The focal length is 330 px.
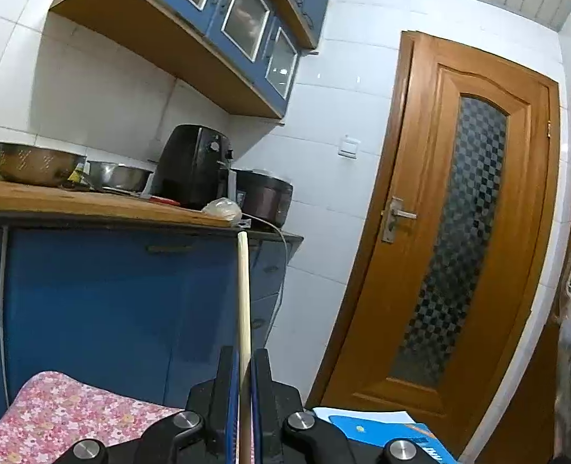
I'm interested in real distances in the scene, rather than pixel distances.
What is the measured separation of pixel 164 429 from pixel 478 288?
1436mm

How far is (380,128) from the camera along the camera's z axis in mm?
1405

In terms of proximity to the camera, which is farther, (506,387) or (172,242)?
(506,387)

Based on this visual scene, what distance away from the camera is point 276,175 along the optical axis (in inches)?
56.94

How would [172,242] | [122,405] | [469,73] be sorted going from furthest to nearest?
[469,73]
[172,242]
[122,405]

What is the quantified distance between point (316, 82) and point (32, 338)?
1560 millimetres

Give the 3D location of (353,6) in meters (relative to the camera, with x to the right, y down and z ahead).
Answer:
(0.410, -1.253, 1.456)

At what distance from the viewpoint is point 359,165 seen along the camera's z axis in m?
1.43

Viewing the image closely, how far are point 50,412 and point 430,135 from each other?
1.45 metres

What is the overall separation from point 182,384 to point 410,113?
4.379ft

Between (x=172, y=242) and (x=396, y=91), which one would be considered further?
(x=396, y=91)

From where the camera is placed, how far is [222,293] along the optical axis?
3.128ft

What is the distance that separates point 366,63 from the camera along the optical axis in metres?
1.43

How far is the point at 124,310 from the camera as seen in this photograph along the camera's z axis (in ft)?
1.85

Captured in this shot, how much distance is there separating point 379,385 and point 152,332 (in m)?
1.03

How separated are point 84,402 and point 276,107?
4.558 feet

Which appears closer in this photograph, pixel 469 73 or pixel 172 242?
pixel 172 242

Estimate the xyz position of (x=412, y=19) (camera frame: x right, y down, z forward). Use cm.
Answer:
(69.7, -113.8, 136.1)

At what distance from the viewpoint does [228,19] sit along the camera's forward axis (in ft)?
3.00

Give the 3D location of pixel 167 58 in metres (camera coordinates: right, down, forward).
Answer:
(-0.395, -0.637, 0.994)

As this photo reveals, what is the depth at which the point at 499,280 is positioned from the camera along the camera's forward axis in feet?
3.87

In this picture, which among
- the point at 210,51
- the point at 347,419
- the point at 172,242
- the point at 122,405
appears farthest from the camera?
the point at 210,51

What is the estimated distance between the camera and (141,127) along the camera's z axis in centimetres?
109.8
